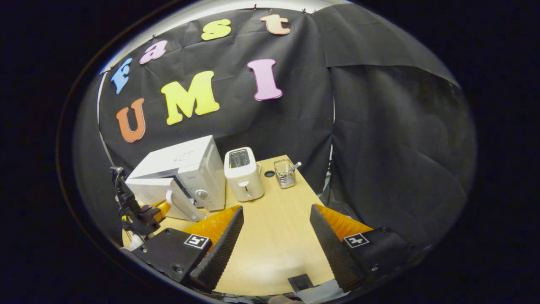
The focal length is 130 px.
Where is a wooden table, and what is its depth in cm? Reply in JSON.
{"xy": [274, 236], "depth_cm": 37.1}
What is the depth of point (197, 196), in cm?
40.6
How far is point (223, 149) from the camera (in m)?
0.822
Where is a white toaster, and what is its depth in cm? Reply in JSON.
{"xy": [243, 174], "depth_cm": 47.1}
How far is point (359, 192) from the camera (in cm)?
82.5
